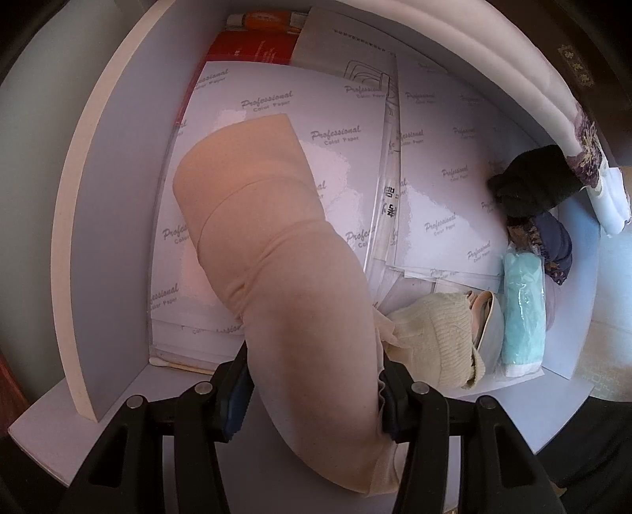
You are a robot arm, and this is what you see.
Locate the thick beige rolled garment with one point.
(277, 253)
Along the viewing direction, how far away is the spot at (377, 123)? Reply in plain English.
The camera sees the spot at (377, 123) at a depth of 0.151 m.
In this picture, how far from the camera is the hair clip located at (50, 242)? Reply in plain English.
This image doesn't seem to have a hair clip in it.
